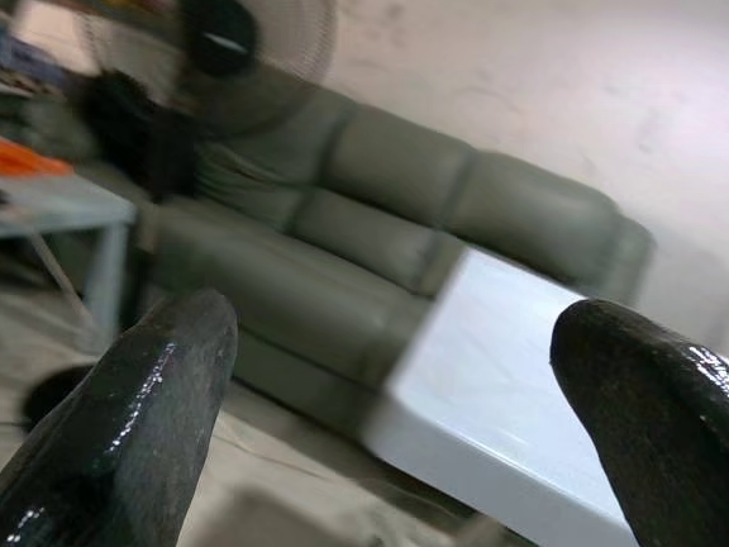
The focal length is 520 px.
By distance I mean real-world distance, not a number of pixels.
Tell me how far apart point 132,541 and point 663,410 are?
0.071 meters

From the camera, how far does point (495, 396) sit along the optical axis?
1.362 ft

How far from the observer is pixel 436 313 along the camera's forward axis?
566 millimetres

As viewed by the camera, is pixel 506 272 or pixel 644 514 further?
pixel 506 272

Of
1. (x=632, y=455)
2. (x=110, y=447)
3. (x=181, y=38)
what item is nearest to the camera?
(x=110, y=447)

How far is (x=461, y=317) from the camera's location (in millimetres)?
588

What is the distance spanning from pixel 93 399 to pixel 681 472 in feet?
0.247

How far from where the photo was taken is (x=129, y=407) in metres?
0.061

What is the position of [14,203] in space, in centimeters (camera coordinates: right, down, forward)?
(-70.5, -14.2, 102.6)

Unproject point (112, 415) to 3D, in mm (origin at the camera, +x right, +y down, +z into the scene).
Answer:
(-29, 17, 60)

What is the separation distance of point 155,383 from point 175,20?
94.5cm

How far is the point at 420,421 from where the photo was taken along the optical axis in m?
0.339

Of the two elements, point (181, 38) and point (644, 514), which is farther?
point (181, 38)

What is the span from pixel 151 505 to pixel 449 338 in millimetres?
455

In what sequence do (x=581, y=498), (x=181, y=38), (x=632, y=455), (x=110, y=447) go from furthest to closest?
(x=181, y=38) → (x=581, y=498) → (x=632, y=455) → (x=110, y=447)

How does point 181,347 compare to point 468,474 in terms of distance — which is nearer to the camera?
point 181,347

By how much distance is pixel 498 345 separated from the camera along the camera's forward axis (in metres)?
0.546

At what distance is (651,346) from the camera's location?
76mm

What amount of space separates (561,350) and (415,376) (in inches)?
11.82

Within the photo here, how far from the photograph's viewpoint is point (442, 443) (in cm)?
33.7

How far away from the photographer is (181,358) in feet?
0.236

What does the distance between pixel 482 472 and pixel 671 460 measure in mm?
286

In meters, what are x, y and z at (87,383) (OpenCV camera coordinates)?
(-0.035, 0.014, 0.065)
